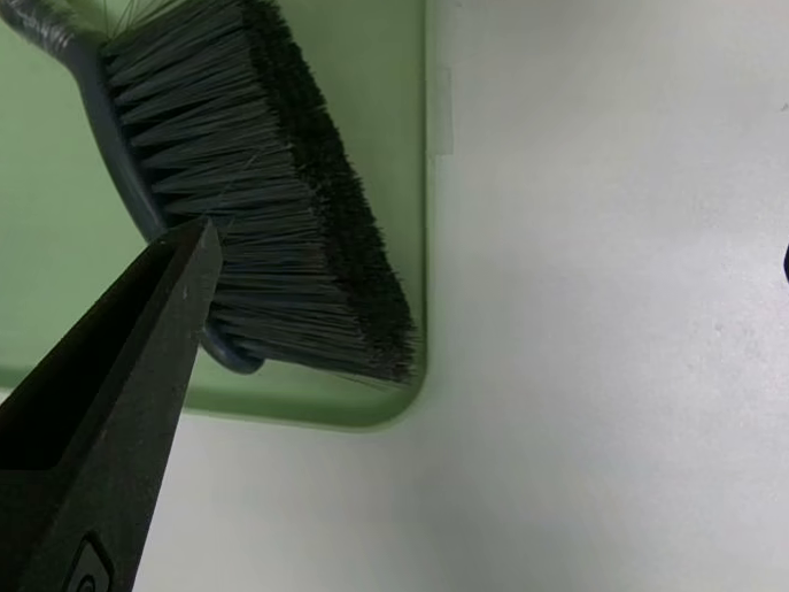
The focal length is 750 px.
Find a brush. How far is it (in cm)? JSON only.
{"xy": [217, 137], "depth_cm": 24.6}
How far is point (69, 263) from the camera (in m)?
0.32
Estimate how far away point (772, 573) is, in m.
0.29
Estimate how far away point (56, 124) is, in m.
0.31
